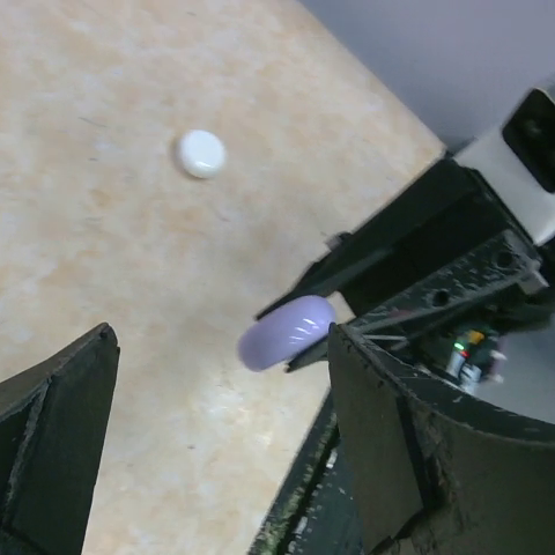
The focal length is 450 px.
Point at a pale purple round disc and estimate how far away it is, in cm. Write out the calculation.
Pixel: (298, 324)
Edges: (241, 360), (329, 304)
Apparent size = √((329 − 241)² + (360 − 304)²) = 104 px
Real size ≈ 4.8 cm
Distance = focal length × real size / apparent size = 450 × 4.8 / 104 = 20.8 cm
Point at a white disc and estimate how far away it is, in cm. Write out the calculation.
Pixel: (200, 149)
Edges: (201, 130), (201, 177)
Apparent size = 177 − 130 = 47 px
Real size ≈ 4.7 cm
Distance = focal length × real size / apparent size = 450 × 4.7 / 47 = 45.0 cm
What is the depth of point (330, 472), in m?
0.402
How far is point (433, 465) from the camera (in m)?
0.074
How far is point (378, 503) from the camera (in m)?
0.100
